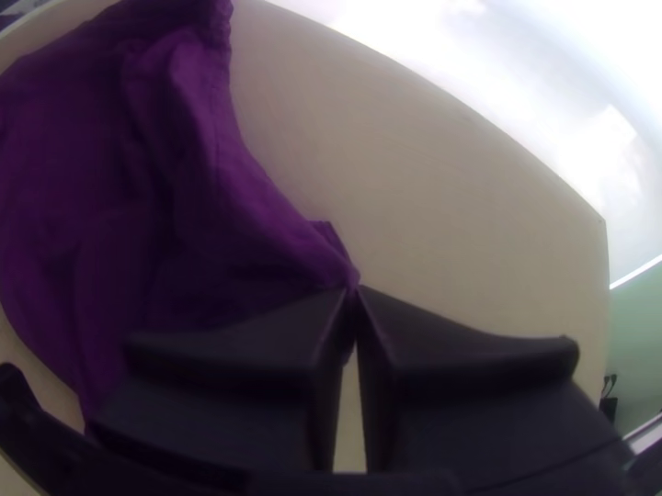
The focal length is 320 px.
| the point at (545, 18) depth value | 31.6 cm. |
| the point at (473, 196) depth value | 32.0 cm. |
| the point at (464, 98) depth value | 51.1 cm. |
